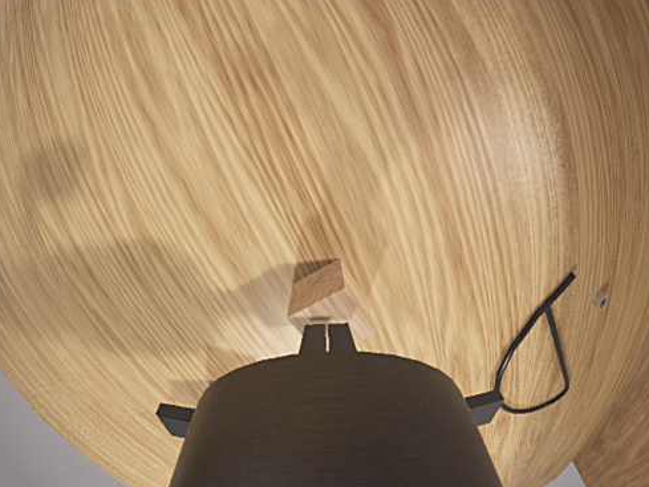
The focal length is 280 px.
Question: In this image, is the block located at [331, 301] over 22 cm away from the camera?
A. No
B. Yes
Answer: A.

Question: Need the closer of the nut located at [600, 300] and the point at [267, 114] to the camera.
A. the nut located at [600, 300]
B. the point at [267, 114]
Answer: B.

